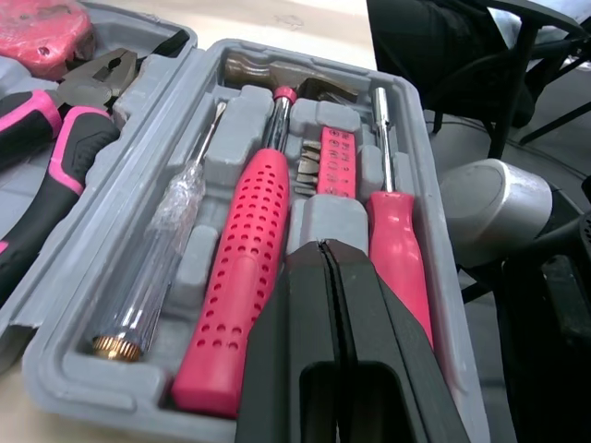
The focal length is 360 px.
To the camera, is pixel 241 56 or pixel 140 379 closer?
pixel 140 379

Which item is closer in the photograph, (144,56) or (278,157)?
(278,157)

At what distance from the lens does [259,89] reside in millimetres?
191

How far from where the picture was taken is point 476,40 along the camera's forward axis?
0.826m

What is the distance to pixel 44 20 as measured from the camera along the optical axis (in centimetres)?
18.0

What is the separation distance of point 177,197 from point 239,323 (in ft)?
0.184

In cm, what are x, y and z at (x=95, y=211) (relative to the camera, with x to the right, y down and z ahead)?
(-6.8, -0.5, 12.2)

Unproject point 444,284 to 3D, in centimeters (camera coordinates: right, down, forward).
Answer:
(5.3, 2.1, 12.8)

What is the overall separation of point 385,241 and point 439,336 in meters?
0.038

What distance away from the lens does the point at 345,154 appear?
0.169 m

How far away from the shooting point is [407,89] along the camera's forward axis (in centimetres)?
21.1

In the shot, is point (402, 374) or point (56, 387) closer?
point (402, 374)

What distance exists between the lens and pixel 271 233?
0.129 m

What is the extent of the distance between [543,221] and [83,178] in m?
0.297

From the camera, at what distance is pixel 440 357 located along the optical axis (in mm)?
114

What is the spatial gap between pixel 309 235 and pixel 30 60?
0.155 m

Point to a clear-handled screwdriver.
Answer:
(156,267)

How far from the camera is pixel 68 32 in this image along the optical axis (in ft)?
0.590

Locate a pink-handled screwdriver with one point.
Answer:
[397,249]

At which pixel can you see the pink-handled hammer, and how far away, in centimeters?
(246, 267), 11.8 centimeters
